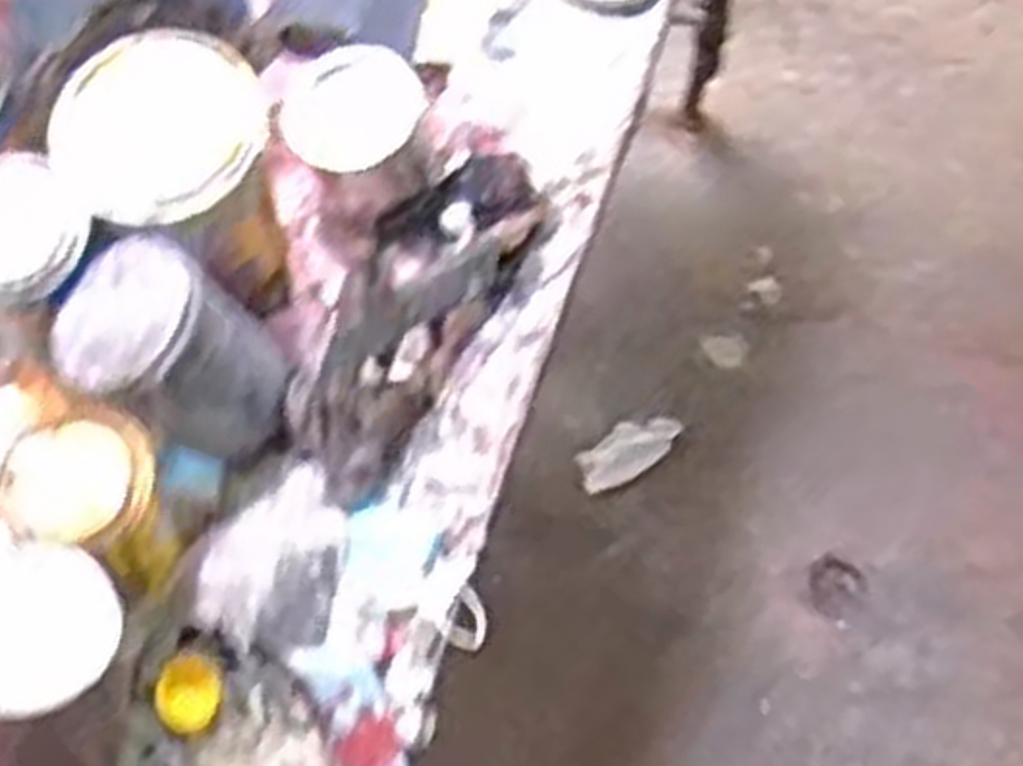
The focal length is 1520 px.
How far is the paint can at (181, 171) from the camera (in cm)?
80.7
